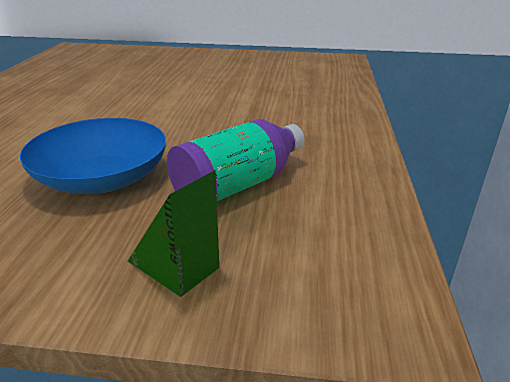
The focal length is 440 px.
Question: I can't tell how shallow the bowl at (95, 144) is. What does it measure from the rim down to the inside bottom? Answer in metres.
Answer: 0.035m

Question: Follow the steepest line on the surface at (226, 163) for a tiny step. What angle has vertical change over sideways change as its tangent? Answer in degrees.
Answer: 58 degrees

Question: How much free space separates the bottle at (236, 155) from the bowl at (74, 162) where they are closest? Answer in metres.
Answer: 0.014m

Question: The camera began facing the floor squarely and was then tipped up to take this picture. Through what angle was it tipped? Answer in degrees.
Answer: 58 degrees

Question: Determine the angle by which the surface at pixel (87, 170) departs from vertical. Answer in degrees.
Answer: 90 degrees

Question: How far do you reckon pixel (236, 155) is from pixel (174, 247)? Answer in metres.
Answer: 0.139m

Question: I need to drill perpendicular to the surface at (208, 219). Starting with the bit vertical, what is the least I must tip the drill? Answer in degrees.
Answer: 90 degrees

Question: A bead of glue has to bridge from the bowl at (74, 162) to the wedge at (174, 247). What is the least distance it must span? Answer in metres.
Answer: 0.074m

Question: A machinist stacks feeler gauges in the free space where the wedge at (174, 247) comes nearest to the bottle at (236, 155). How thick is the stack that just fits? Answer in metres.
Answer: 0.041m

